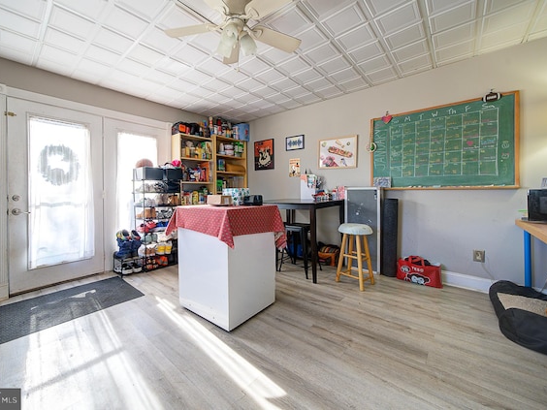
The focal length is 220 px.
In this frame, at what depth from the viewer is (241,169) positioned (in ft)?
15.4

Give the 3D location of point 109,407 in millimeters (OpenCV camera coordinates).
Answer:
(-859, 1053, 1131)

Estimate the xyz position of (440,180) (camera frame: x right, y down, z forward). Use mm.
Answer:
(2007, -293, 2805)

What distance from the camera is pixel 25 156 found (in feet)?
7.99

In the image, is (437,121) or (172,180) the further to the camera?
(172,180)

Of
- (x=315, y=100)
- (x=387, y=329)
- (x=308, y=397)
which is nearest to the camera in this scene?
(x=308, y=397)

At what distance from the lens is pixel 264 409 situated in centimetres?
115

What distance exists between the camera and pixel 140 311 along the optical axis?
2.06m

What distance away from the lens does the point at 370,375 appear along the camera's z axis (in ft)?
4.53

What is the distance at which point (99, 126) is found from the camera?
298cm

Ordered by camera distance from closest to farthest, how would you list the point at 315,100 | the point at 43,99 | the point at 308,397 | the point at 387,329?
the point at 308,397 < the point at 387,329 < the point at 43,99 < the point at 315,100

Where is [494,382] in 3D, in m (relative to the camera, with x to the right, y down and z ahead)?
(1.26, 1.02, 1.35)

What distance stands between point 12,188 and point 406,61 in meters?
4.62

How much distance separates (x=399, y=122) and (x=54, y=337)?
13.7ft

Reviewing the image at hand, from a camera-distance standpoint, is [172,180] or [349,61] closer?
[349,61]

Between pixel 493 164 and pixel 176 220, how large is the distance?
3.36 m

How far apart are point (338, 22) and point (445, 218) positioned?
2.45m

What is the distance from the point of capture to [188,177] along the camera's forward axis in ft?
12.6

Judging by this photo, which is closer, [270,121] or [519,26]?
[519,26]

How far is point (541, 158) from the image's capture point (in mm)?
2310

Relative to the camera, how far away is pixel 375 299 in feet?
7.76

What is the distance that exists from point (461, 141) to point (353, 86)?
148 centimetres

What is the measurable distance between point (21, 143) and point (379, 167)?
4384 mm
